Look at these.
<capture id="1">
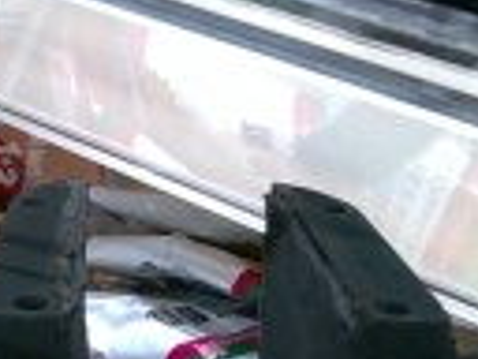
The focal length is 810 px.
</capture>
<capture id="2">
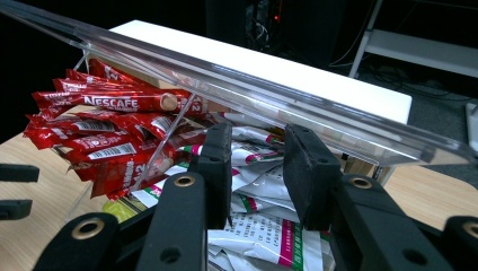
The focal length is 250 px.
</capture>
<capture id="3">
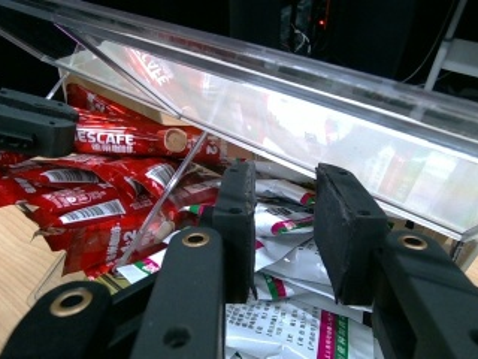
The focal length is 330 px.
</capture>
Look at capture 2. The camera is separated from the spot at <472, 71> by 139 centimetres.
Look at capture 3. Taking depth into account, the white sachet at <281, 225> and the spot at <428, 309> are 9 centimetres apart.
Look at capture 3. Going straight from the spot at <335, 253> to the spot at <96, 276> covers 13 centimetres.
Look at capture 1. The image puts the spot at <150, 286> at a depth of 17 centimetres.
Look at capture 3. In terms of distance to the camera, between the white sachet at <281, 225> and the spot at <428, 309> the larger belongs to the white sachet at <281, 225>.
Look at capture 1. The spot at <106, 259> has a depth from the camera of 18 centimetres.
